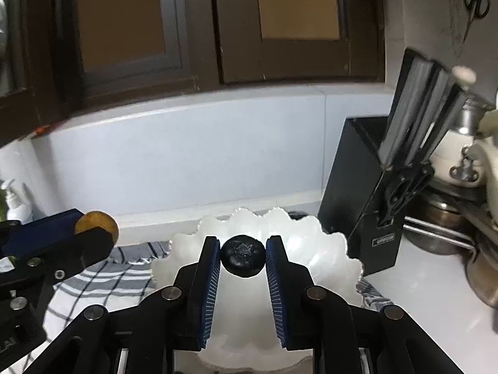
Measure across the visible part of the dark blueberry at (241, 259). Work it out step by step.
True size: about 2.1 cm
Edge pixels: (235, 275), (250, 236)
Size in pixels = sqrt((250 - 235)^2 + (275 - 236)^2) = 42 px
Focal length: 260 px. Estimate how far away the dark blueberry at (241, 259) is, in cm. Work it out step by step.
Depth = focal length * true size / size in pixels = 260 * 2.1 / 42 = 13.0 cm
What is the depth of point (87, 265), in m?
0.11
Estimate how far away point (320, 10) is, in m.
0.43
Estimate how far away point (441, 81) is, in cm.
18.7
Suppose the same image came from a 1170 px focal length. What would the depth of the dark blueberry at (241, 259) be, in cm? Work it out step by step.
Depth = focal length * true size / size in pixels = 1170 * 2.1 / 42 = 58.5 cm
